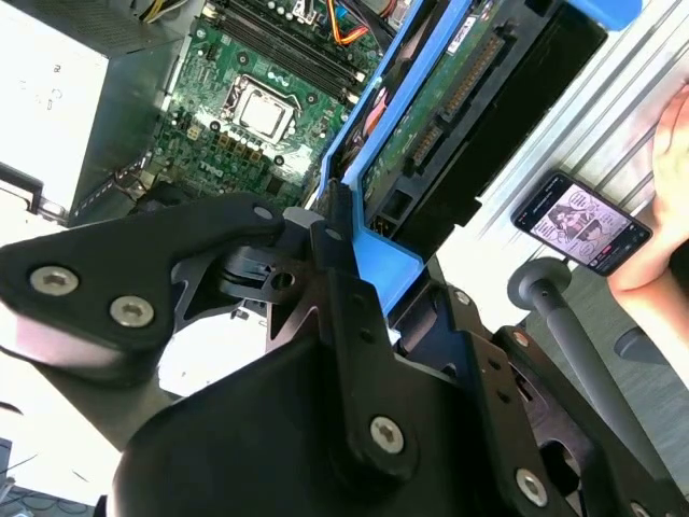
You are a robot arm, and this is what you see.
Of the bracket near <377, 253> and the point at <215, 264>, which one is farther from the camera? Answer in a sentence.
Of the point at <215, 264> and the bracket near <377, 253>, the one with the larger depth is the bracket near <377, 253>.
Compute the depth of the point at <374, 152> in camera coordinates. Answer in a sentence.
The z-distance from the camera to the point at <374, 152> is 154 millimeters.
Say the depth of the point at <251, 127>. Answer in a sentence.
The depth of the point at <251, 127> is 436 millimeters.
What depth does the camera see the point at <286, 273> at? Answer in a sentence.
Relative to the camera, the point at <286, 273> sits at a depth of 108 millimeters.
